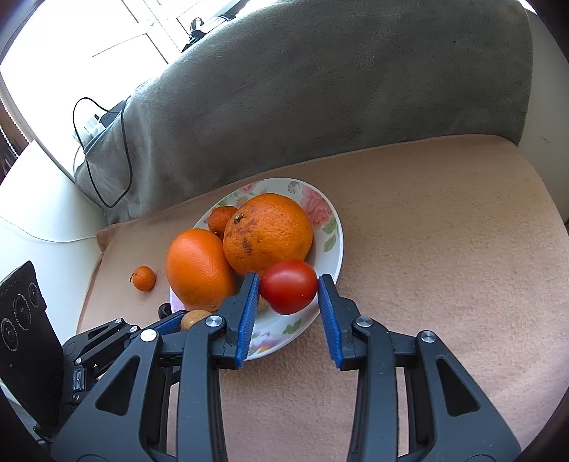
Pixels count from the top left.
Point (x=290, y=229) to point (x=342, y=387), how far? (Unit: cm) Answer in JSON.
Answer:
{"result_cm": 11.8}
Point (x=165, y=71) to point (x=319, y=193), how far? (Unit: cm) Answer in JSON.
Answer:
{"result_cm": 20.6}
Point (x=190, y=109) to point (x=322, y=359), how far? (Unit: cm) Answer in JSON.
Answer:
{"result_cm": 25.2}
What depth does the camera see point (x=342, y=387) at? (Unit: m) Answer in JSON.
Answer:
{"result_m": 0.113}
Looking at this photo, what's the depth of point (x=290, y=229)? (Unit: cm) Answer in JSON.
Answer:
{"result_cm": 15.3}
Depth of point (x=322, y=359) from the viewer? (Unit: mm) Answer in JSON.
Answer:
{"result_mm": 132}
